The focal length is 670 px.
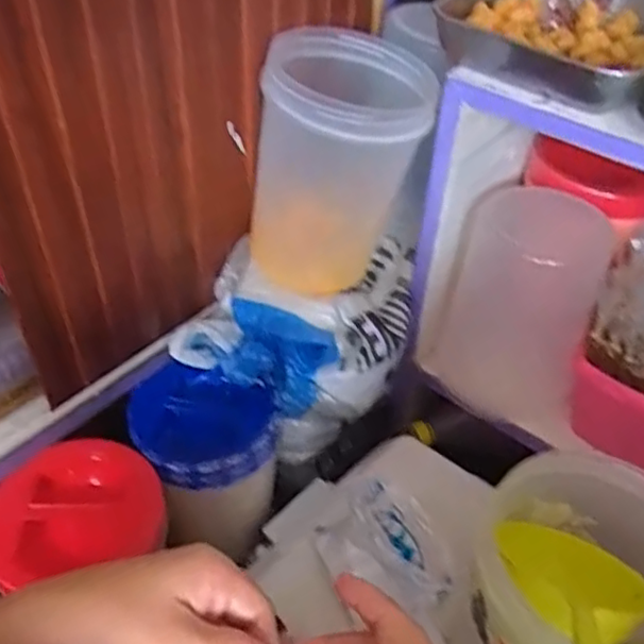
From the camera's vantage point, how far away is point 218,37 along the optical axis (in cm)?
63.8

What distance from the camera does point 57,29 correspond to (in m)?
0.500

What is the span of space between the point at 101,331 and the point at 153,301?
65mm

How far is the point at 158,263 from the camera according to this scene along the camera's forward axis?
0.728 metres

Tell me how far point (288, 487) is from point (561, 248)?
45.6cm

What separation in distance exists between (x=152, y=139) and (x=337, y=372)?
0.308 m

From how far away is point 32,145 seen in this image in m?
0.519

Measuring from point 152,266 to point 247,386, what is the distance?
0.169 m

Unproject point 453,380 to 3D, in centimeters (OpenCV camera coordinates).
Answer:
(17.0, 7.6, 86.8)

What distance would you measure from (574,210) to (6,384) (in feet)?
1.993

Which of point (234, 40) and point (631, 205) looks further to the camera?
point (631, 205)

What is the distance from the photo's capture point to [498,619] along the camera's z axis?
1.786 feet

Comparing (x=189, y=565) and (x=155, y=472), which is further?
(x=155, y=472)

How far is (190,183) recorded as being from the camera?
69.3 cm

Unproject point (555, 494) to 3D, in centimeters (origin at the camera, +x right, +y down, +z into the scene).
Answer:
(19.5, 14.5, 56.2)

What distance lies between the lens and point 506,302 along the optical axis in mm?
803

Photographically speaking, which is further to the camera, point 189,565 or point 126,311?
point 126,311

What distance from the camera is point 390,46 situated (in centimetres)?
71.6

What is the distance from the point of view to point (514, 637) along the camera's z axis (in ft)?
1.776

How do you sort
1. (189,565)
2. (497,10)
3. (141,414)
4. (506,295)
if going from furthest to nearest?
(506,295) → (141,414) → (497,10) → (189,565)

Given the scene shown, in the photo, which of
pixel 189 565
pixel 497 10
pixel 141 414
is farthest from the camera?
pixel 141 414

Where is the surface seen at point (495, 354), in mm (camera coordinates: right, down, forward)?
(218, 41, 844)

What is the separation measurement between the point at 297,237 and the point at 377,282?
0.423 ft
